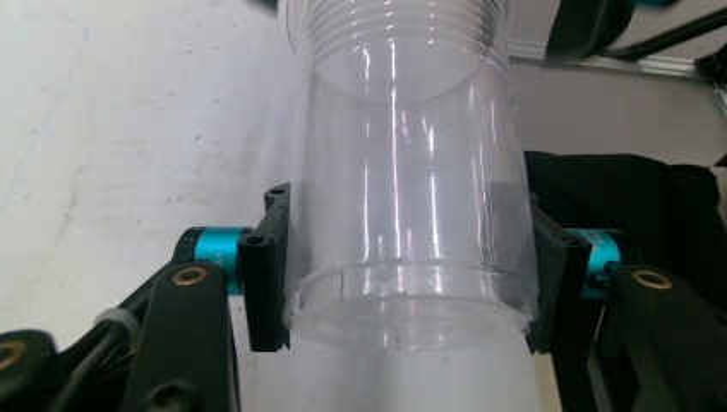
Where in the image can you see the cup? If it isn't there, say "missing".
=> (403, 172)
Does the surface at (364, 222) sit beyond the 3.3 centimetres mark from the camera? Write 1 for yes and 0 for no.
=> 1
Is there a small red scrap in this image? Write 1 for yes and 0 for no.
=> 0
